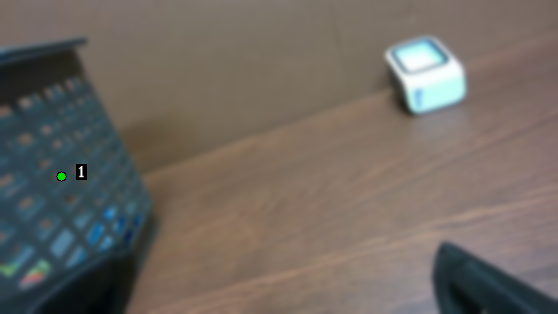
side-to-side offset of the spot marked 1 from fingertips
21.5 centimetres left.
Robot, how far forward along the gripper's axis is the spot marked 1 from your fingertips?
About 16.9 centimetres.
